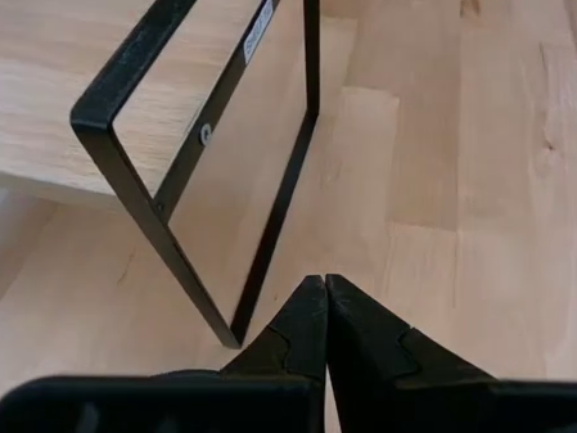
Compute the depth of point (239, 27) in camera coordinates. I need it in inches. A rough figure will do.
6 in
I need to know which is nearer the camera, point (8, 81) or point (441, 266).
Point (8, 81)
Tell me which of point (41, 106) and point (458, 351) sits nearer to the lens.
Point (41, 106)
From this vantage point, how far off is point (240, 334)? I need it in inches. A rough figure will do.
10 in
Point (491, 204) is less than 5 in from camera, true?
Nope
